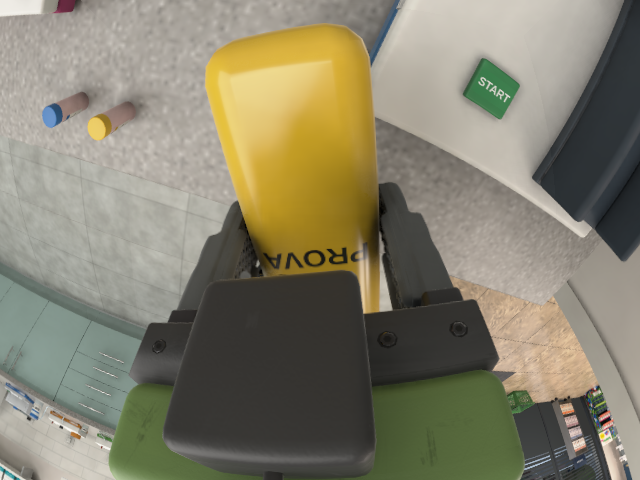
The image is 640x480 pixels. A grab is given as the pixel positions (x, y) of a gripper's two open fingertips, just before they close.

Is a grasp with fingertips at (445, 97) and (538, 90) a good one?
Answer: No

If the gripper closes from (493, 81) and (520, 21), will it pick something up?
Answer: No

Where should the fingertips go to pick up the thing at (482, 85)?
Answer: [[458, 67], [518, 109]]

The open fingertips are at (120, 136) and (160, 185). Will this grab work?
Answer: No

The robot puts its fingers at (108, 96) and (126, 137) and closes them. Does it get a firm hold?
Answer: Yes

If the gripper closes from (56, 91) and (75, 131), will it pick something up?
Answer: Yes

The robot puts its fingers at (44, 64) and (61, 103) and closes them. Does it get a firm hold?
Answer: No

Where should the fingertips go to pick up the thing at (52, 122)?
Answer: [[64, 86], [76, 126]]

